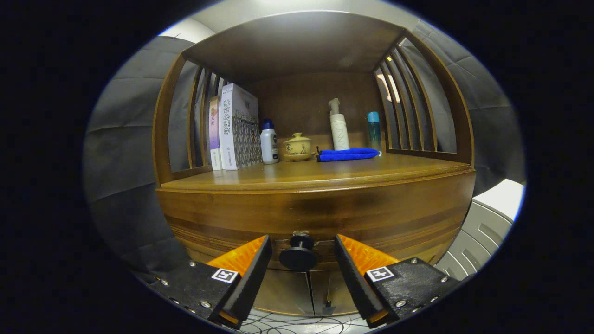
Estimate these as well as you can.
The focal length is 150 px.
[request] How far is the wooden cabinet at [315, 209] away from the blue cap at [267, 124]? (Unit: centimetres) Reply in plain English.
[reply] It comes to 30.5 centimetres.
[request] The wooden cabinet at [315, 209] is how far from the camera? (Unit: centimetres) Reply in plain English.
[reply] Close to 15.6 centimetres.
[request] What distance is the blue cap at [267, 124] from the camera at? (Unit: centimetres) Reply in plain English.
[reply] 37.2 centimetres from the camera.
